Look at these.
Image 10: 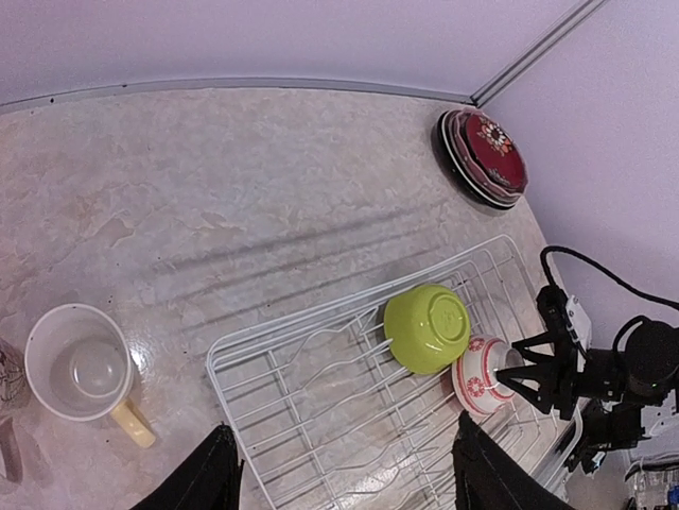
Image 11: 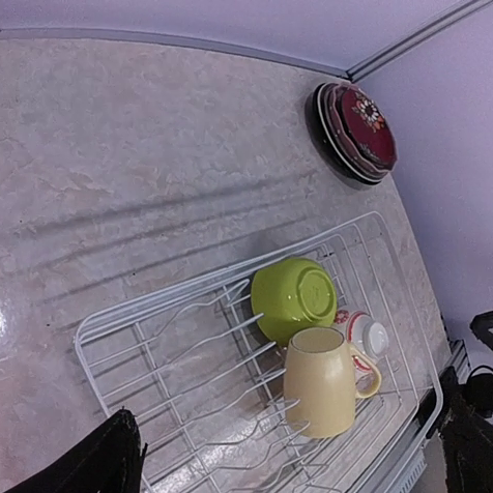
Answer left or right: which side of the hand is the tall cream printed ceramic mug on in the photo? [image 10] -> left
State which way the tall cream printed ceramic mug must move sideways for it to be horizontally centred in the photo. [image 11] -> left
